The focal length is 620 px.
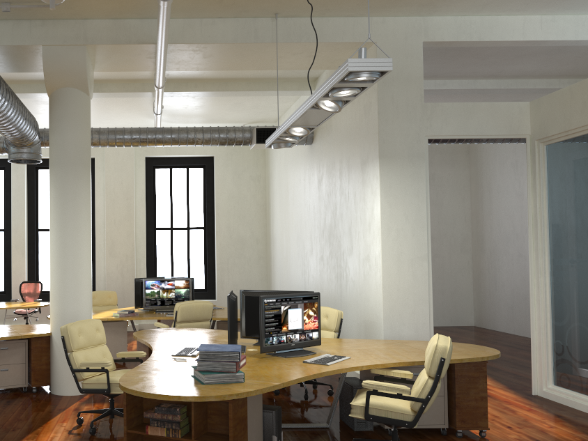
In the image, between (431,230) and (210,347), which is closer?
(210,347)

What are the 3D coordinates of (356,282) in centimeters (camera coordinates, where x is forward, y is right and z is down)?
(841, 78, 81)

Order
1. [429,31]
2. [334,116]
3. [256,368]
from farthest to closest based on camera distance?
[334,116], [429,31], [256,368]

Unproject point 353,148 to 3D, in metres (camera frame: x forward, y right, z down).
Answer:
(8.50, 0.75, -0.94)

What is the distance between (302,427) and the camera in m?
6.00

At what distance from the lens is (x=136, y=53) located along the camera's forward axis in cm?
738

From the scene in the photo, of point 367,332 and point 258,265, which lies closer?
point 367,332

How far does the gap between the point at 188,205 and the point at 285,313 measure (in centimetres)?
892

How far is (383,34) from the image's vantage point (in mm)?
7739

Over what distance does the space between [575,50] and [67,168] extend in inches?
282

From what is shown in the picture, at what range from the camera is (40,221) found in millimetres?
19147

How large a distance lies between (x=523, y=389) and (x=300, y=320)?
12.2 feet

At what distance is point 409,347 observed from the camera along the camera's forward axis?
6353mm

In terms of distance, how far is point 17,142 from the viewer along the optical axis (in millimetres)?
8305

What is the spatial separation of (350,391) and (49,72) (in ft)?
15.9

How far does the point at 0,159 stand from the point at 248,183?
5748 mm

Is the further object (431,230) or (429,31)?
(431,230)

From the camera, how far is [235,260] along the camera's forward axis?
46.3 feet

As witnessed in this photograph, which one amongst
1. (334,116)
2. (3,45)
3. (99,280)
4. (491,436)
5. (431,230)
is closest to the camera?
(491,436)

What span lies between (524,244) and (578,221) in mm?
6249

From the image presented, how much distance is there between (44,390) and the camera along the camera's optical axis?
713cm

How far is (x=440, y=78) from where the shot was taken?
10.7 m

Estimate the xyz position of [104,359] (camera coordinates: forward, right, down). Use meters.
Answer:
(5.92, -1.86, 1.40)
